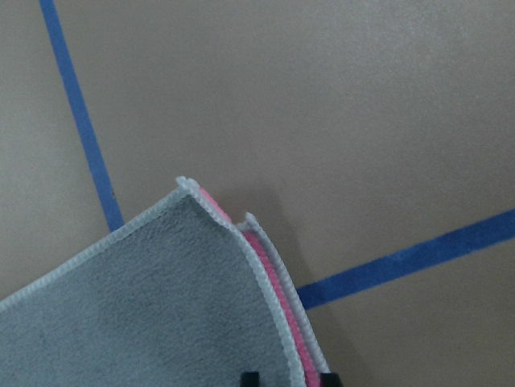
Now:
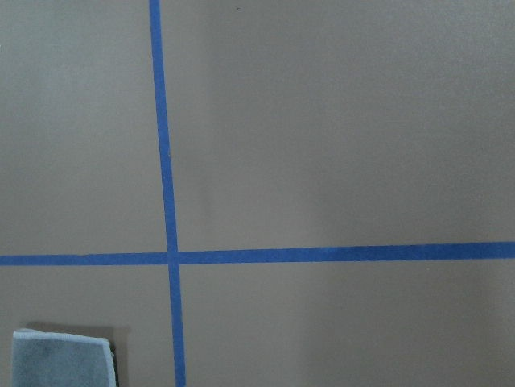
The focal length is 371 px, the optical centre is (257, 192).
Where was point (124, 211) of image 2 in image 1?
[68, 302]
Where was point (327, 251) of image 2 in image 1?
[396, 264]
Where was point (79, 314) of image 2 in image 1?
out of view
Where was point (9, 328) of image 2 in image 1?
out of view
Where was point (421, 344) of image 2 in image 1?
out of view
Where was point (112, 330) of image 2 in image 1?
out of view
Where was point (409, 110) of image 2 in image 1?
[446, 13]
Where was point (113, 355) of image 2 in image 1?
out of view
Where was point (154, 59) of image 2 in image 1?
[65, 78]
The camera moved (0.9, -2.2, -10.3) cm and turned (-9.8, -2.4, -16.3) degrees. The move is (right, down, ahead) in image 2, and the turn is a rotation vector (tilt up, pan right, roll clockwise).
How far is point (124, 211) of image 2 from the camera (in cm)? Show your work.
In image 1: (68, 302)
Lens distortion: small
Without the rotation = (68, 302) rotated by (9.8, 2.4, 16.3) degrees = (78, 183)
Shift in x = 78 − 124 = -46 px
Pixels from centre = 78 − 257 = -179 px
Depth = (focal length × move right − pixels from centre × move ahead) / shift = (371 × 0.9 − (-179) × (-10.3)) / (-46) = (333.9 − 1843.7) / (-46) = -1509.8 / (-46) = 32.8 cm
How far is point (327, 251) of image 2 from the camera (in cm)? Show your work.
In image 1: (396, 264)
Lens distortion: small
Without the rotation = (396, 264) rotated by (9.8, 2.4, 16.3) degrees = (393, 239)
Shift in x = 393 − 327 = 66 px
Pixels from centre = 393 − 257 = 136 px
Depth = (focal length × move right − pixels from centre × move ahead) / shift = (371 × 0.9 − 136 × (-10.3)) / 66 = (333.9 − (-1400.8)) / 66 = 1734.7 / 66 = 26.3 cm
